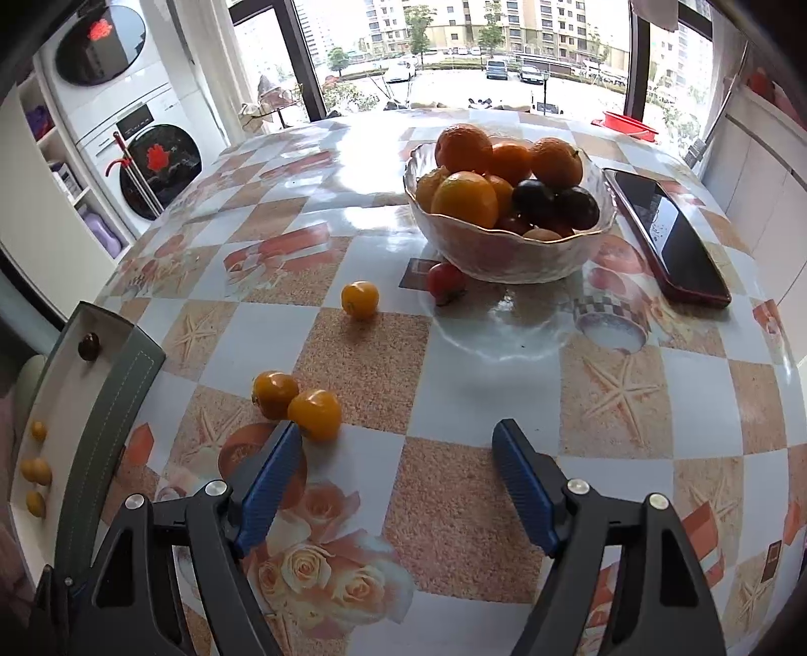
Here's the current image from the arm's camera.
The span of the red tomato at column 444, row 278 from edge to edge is 2 centimeters.
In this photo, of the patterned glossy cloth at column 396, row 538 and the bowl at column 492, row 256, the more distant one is the bowl.
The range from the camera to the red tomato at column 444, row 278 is 15 centimeters.
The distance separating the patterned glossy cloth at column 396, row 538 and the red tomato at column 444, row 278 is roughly 12 centimeters.
